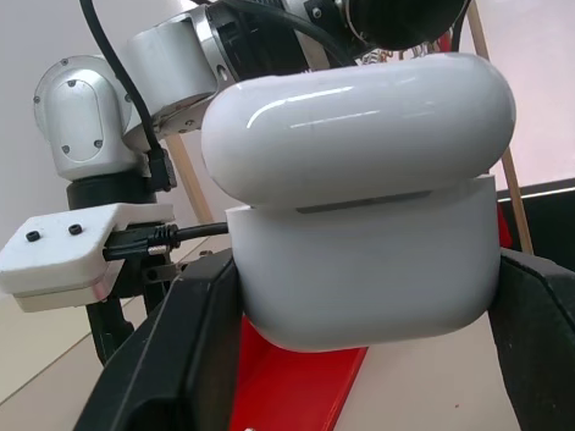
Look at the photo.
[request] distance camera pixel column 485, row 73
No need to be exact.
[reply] ~7cm
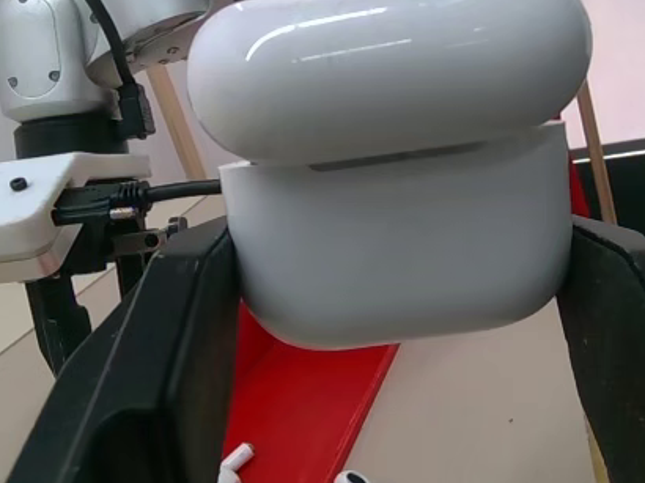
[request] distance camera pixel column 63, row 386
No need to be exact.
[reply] ~6cm
